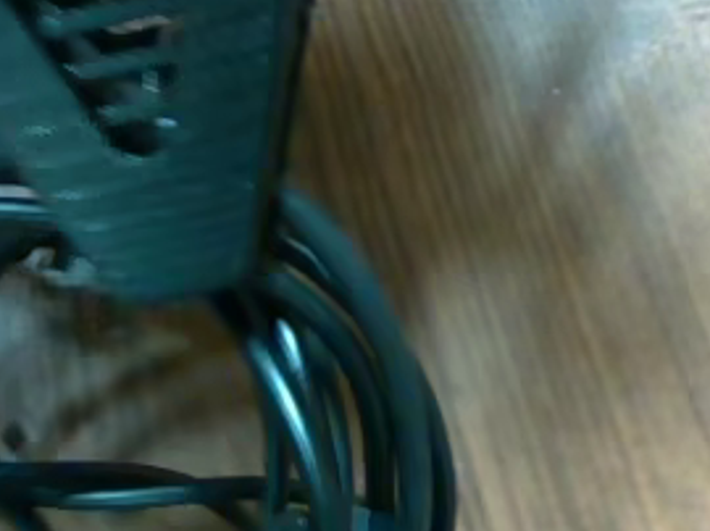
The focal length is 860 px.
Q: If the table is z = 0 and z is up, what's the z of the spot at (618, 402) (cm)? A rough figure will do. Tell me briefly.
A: It's 0 centimetres up.
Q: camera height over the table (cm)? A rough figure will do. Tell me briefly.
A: The camera is at 15 centimetres.
